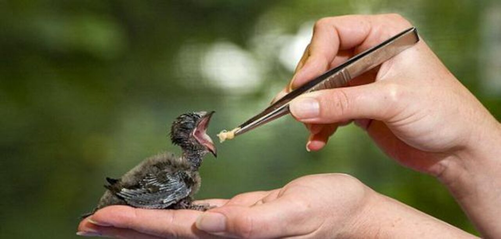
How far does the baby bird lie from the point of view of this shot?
60.5 centimeters
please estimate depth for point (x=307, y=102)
59.3 centimeters
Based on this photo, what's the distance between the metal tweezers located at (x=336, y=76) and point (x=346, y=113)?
2.6 centimeters
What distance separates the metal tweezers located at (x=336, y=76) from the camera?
61.3 centimeters
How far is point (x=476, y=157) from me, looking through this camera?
65.6 centimeters
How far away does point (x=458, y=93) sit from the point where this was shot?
64.2 centimeters
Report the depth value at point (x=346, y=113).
60.0 centimeters
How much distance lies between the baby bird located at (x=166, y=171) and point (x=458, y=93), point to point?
18.8 centimeters
